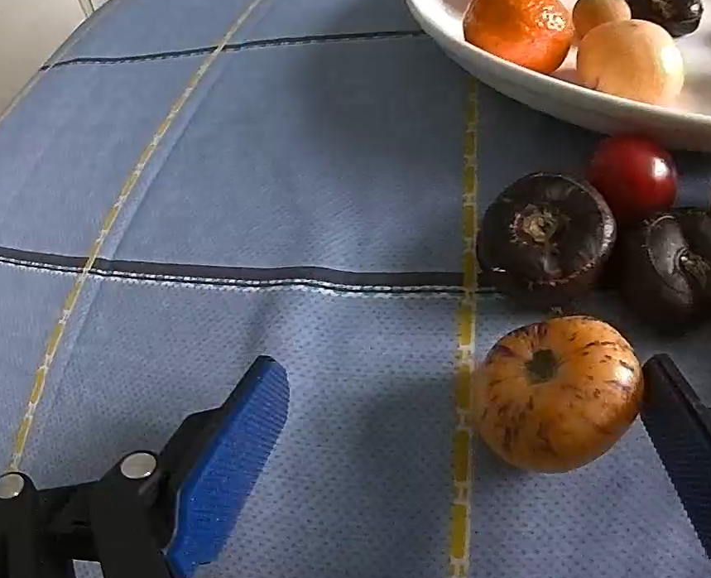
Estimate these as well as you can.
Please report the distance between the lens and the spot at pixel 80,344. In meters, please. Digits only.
0.18
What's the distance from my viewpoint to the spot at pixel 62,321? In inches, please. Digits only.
7
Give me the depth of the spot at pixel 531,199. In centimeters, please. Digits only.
15
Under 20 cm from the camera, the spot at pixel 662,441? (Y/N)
Y
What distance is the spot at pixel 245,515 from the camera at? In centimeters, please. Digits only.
13
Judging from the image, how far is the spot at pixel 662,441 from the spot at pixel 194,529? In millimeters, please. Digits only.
92
